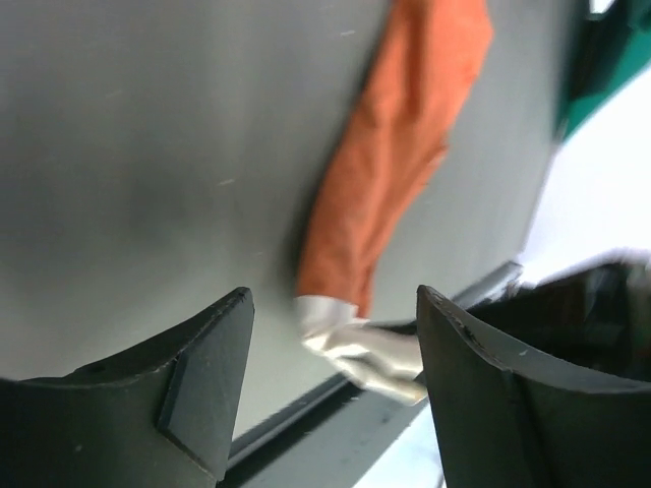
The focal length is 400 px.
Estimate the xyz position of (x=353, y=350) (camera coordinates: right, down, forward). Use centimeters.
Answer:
(1.1, 5.2, 19.7)

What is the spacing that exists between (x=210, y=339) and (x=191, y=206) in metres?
0.065

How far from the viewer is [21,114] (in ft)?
0.326

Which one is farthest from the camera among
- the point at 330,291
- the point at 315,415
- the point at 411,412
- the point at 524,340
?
the point at 411,412

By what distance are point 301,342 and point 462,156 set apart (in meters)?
0.217

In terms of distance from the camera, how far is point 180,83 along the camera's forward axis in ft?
0.423

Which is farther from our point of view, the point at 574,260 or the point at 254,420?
the point at 574,260

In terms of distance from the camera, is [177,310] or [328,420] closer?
[177,310]

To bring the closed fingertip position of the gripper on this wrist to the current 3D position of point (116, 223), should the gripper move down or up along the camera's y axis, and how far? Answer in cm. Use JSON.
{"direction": "up", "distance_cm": 2.6}

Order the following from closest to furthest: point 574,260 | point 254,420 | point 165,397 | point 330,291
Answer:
point 165,397 → point 330,291 → point 254,420 → point 574,260

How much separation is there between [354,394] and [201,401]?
25.3cm

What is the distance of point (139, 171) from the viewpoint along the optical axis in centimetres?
12.8

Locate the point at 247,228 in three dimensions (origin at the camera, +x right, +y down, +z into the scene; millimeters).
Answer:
(-36, -7, 173)

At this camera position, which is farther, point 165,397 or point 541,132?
point 541,132

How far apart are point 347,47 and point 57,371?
17.5 centimetres

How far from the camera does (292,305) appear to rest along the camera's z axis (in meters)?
0.217

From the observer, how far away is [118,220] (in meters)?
0.127

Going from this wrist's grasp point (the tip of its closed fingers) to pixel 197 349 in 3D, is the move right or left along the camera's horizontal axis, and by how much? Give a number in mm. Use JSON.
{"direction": "left", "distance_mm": 32}

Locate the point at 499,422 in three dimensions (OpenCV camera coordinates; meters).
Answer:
(0.031, 0.033, 0.072)

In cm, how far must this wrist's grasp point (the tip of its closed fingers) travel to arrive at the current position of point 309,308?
5.9

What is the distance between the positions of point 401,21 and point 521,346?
0.178m

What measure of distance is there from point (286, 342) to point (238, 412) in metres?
0.044

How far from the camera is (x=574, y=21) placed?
1.626 ft

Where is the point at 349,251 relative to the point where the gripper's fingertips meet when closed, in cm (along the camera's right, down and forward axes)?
(0.9, -1.6, 5.8)

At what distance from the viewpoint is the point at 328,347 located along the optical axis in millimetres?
208

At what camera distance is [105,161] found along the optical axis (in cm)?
11.8

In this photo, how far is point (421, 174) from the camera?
25.7 cm
